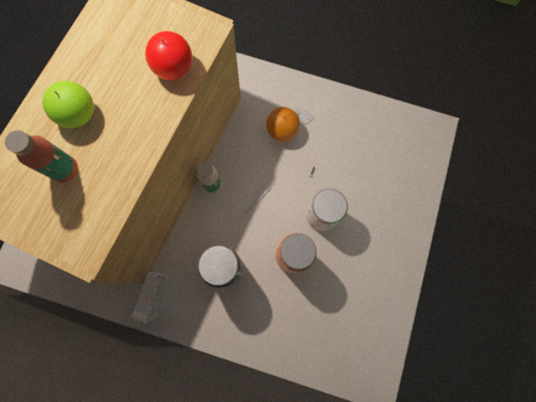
### Estimate depth: the bottle at pixel (42, 156).
A) 1.16 metres
B) 1.73 metres
C) 0.77 metres
D) 0.52 metres
D

### For this image, determine the depth of the box at pixel (150, 297).
A) 3.02 metres
B) 0.76 metres
C) 1.52 metres
D) 6.01 metres
B

### What's farther from the viewpoint: the surface at (74, 85) or the surface at (327, 244)?
A) the surface at (327, 244)
B) the surface at (74, 85)
A

### Estimate depth: the jar at pixel (296, 253).
A) 0.19 metres
B) 0.09 metres
C) 0.37 metres
D) 0.72 metres
D

### What is the depth value of the surface at (167, 121)?
A) 0.63 metres
B) 0.42 metres
C) 0.94 metres
A

### Work out how far the surface at (95, 101) is from the camera's viewpoint.
A) 0.30 metres
B) 0.63 metres
B

